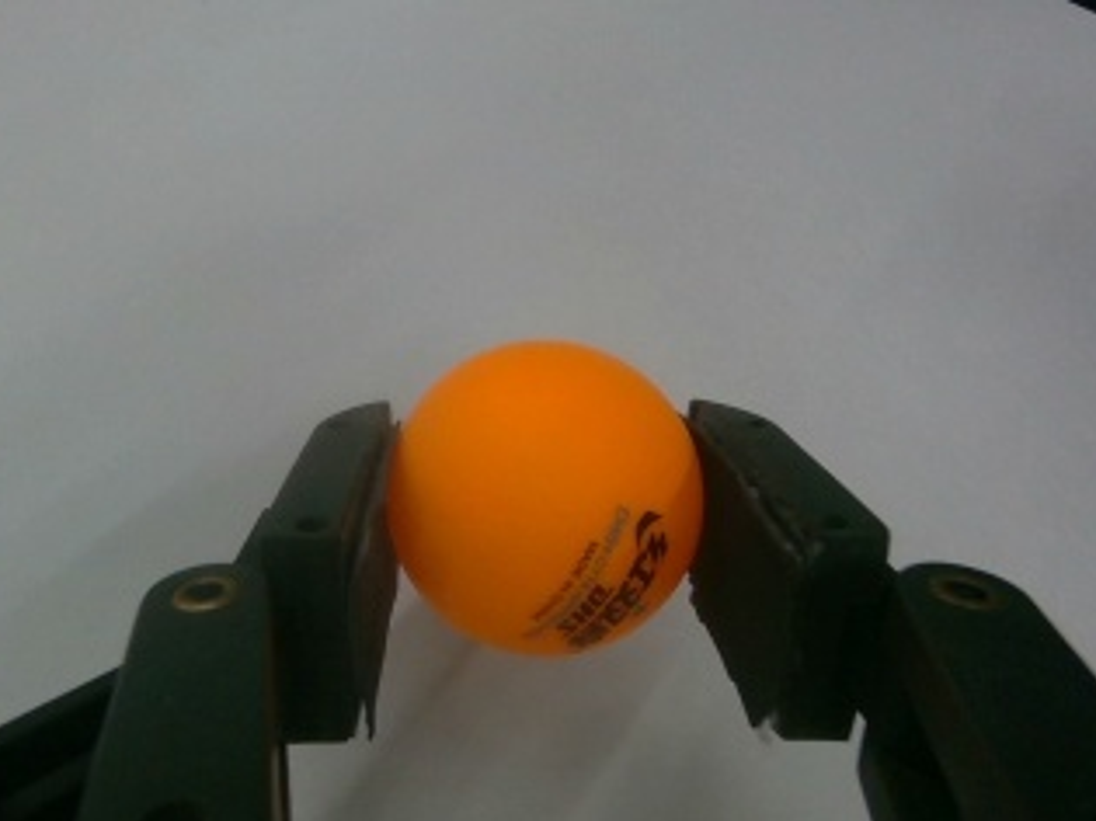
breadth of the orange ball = 3.3 cm
